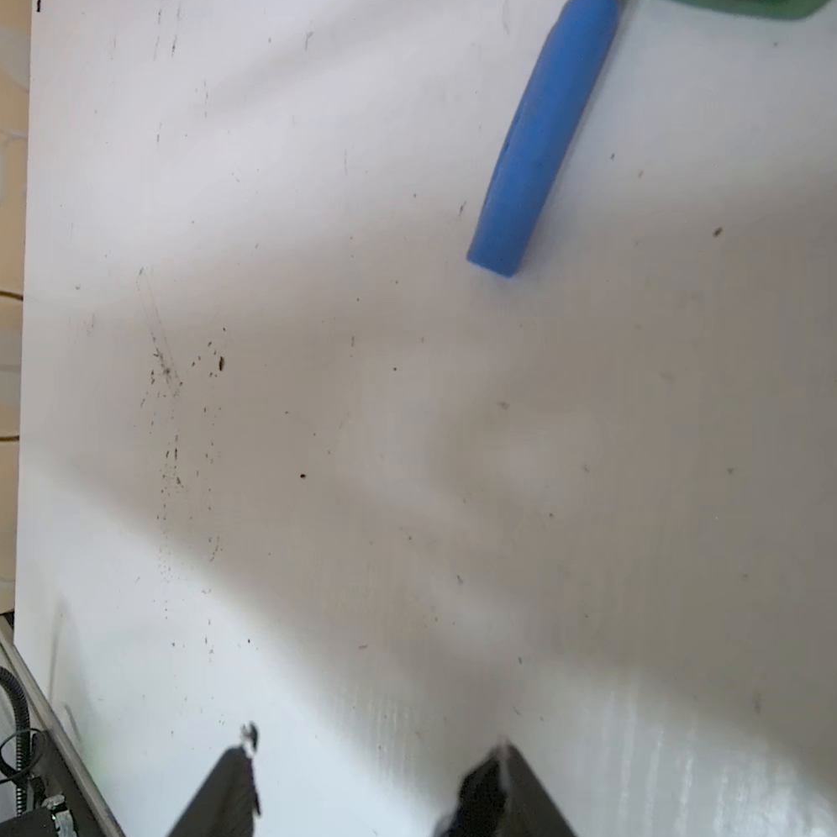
To center on the blue cap located at [547, 134], the arm must translate right.
According to the wrist camera, the blue cap located at [547, 134] sits relative to the claw's center line at 92 mm up.
Measured from the camera, the blue cap located at [547, 134] is 130 mm away.
